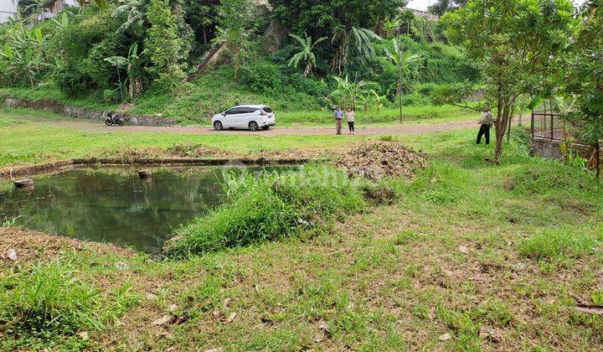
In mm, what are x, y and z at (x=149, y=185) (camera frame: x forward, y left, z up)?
(12406, 4740, -300)

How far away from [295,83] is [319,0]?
6.90 metres

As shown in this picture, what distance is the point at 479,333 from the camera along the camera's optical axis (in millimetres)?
4027

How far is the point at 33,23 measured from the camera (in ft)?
168

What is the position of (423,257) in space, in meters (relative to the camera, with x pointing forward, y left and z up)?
(5.60, -1.71, -1.15)

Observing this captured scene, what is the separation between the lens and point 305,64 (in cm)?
3206

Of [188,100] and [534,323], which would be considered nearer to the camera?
[534,323]

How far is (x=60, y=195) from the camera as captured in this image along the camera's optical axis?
11539 mm

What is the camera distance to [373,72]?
32.7 metres

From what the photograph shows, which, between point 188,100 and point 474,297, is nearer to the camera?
point 474,297

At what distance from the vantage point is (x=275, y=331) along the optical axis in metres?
4.18

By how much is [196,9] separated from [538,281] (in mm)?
34253

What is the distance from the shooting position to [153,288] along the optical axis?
5277 millimetres

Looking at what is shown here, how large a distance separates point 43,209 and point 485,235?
10283mm

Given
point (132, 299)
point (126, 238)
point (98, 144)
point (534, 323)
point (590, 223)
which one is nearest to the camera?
point (534, 323)

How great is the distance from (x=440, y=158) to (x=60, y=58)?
117 ft

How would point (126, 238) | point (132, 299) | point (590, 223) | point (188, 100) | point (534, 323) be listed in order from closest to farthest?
point (534, 323), point (132, 299), point (590, 223), point (126, 238), point (188, 100)

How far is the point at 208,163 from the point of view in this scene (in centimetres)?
1486

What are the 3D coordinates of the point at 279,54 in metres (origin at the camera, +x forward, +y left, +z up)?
(32.53, 1.81, 9.96)

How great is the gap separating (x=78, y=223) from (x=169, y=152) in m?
7.31

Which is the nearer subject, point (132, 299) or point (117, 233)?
point (132, 299)

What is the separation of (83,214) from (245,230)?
204 inches

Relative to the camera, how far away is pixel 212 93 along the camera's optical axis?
93.5ft
